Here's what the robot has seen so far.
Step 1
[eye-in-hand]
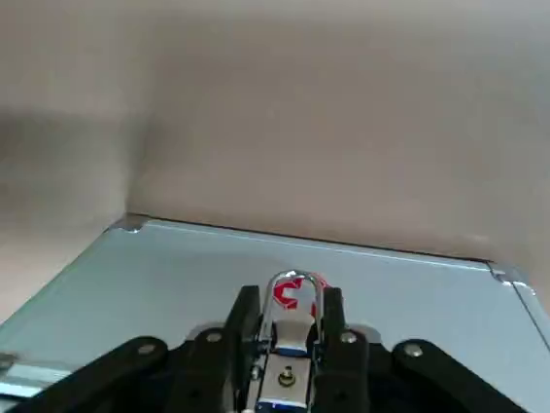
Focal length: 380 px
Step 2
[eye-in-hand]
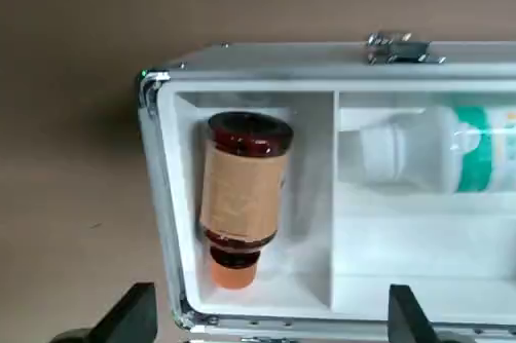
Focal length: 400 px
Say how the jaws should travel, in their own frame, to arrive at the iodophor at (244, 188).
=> 1.8 centimeters to the left / 3.2 centimeters up / 4.6 centimeters forward.
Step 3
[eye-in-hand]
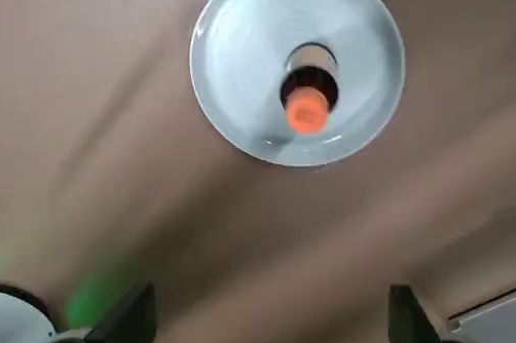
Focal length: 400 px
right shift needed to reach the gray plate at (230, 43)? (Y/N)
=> N.
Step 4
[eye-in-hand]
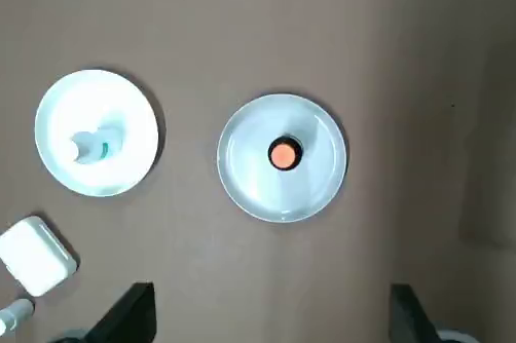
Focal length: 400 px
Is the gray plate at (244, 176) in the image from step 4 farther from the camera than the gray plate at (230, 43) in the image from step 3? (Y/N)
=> Y.
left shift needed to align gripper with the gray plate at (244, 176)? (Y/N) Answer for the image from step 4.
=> Y.
